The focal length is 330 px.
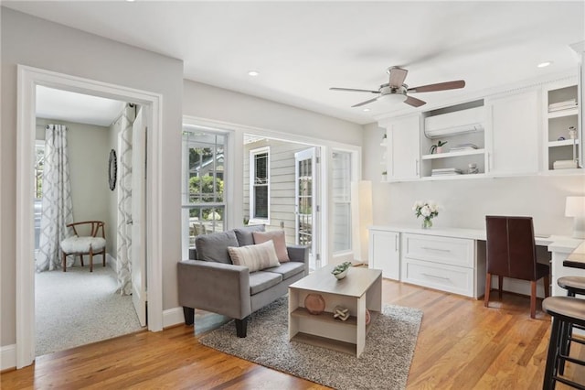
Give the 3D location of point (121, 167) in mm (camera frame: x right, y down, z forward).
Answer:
(-2231, -363, 4266)

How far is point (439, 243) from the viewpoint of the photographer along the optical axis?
168 inches

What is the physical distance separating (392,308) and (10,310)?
10.9 feet

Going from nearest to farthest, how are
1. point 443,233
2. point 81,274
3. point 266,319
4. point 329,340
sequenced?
point 329,340
point 266,319
point 443,233
point 81,274

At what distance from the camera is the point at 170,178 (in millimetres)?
3086

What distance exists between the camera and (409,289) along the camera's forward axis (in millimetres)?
4309

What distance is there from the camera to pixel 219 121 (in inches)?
158

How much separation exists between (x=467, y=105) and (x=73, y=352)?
5.28 metres

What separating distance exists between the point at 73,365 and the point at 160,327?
2.38ft

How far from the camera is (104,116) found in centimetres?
533

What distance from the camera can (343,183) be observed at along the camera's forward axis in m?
5.93

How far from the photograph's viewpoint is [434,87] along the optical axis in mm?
3062

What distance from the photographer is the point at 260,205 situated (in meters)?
6.53

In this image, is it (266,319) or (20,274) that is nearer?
(20,274)

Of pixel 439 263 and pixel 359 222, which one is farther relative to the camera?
pixel 359 222

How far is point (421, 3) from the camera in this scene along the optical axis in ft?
7.30

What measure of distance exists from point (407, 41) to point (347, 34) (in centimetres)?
54

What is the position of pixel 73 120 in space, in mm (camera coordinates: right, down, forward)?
(-3755, -1278, 5621)

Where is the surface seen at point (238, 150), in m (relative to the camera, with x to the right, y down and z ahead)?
(-0.69, -0.56, 4.15)

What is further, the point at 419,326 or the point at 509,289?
the point at 509,289

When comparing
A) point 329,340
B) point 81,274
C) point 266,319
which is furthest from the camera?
point 81,274

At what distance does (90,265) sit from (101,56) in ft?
12.2

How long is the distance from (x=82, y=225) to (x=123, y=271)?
92.7 inches
